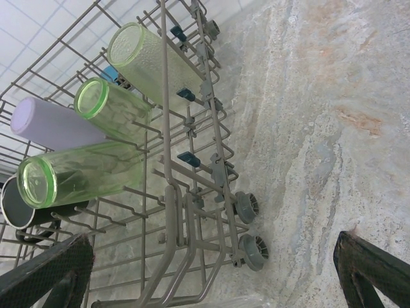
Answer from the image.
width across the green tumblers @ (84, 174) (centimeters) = 6.8
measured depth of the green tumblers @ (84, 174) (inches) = 12.3
